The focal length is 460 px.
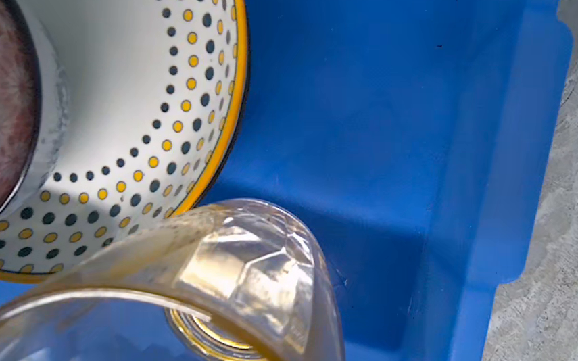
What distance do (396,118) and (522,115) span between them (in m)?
0.100

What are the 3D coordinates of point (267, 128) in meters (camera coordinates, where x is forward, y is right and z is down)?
(0.262, -0.010, -0.027)

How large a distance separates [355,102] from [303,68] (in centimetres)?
3.4

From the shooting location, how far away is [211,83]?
229mm

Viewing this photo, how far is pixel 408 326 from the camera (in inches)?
9.62

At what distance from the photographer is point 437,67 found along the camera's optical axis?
24.5cm

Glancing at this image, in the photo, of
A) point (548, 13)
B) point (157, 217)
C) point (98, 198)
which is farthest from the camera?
point (98, 198)

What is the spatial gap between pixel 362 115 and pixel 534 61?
4.35 inches

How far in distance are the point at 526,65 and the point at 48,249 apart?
22.7cm

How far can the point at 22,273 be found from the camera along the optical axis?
22.8cm

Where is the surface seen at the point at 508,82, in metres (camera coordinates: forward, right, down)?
(0.153, 0.078, -0.032)

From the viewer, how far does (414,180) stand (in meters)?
0.247

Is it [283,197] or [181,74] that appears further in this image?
[283,197]

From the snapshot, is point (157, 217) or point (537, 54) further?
point (157, 217)

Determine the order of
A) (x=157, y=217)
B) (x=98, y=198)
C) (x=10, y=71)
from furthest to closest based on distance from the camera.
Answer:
(x=98, y=198)
(x=157, y=217)
(x=10, y=71)

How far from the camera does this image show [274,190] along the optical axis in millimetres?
261

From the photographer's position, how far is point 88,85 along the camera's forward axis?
0.249 metres

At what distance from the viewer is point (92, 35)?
0.248 m

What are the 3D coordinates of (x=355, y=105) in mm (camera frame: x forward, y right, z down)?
(253, 39, -39)

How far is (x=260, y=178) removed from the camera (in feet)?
0.860

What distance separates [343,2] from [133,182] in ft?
0.472

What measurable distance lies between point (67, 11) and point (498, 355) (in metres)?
0.286

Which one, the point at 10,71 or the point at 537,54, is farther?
the point at 10,71
